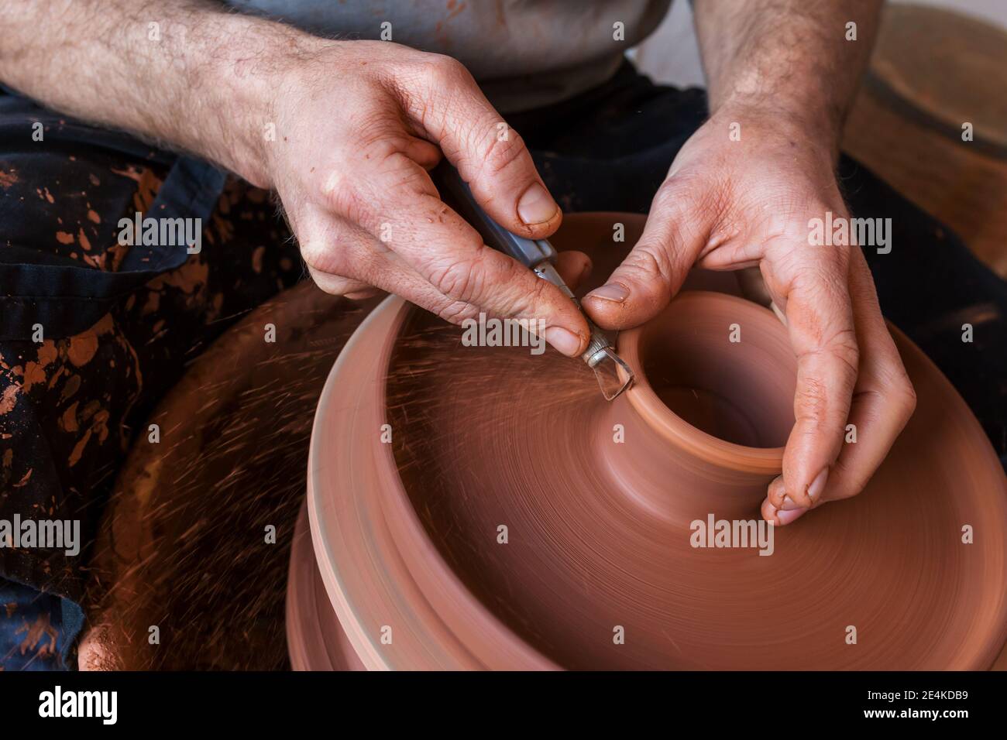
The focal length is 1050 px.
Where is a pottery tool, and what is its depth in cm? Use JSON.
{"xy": [543, 268], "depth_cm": 42.7}
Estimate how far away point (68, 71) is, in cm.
54.4
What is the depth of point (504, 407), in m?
0.456
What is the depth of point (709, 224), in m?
0.480
